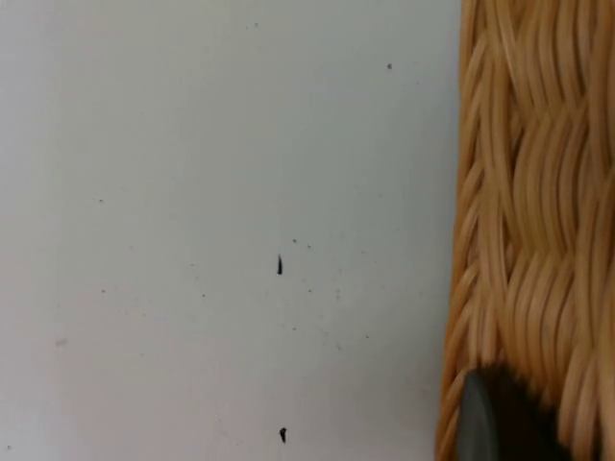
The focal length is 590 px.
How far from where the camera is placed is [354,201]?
189mm

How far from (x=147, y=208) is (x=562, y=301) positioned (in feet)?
0.348

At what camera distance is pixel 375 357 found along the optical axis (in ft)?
0.650

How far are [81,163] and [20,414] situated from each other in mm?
65

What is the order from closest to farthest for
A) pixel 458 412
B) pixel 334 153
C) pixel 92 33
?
pixel 458 412
pixel 92 33
pixel 334 153

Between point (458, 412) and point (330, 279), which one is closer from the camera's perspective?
point (458, 412)

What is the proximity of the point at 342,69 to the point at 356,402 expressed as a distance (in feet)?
0.355

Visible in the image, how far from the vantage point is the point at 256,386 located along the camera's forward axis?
0.588 ft

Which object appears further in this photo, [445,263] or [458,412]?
[445,263]

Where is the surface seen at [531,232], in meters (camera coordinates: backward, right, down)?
(-0.132, 0.049, -0.002)

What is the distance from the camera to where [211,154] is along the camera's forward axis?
16.9 cm

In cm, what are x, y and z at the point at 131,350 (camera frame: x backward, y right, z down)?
(-16.1, -4.9, 3.0)

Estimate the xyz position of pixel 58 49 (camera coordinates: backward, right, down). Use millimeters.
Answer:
(-148, -63, -48)

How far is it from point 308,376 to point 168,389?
4.4 cm

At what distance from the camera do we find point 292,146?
7.11 inches

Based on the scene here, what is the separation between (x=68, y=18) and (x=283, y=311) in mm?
99

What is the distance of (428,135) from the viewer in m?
0.200

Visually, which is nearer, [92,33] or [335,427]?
[92,33]

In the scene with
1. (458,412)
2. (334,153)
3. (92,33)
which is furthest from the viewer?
(334,153)

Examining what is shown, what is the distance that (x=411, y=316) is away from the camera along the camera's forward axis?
0.667ft

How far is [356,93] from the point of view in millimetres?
187

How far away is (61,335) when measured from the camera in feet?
0.500

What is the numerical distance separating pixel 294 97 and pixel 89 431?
0.365ft
